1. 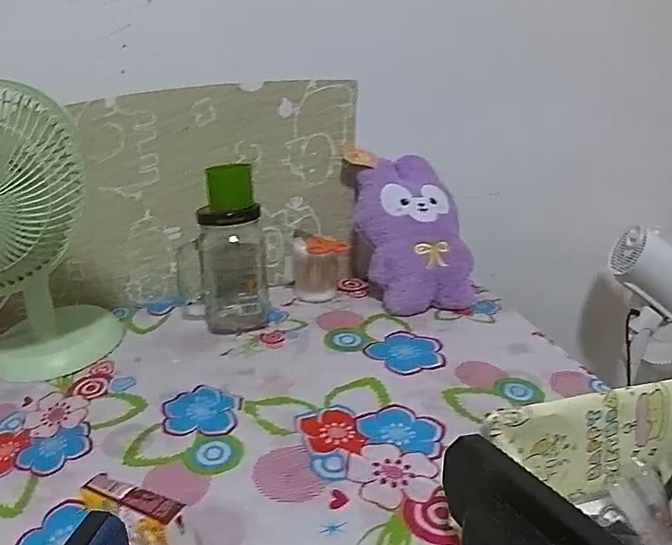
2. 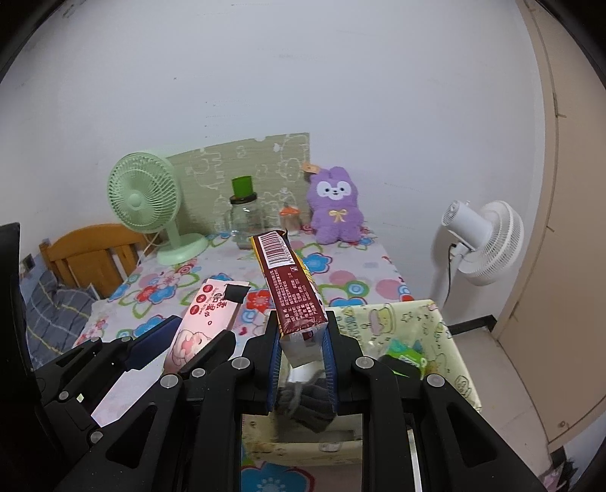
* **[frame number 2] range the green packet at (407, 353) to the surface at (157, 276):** 23.1 inches
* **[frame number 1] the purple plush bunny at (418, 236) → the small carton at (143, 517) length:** 18.3 inches
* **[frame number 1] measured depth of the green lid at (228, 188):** 21.7 inches
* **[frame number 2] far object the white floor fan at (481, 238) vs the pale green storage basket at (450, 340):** the white floor fan
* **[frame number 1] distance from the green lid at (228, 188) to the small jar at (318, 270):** 6.6 inches
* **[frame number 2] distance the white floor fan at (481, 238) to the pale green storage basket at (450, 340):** 21.3 inches
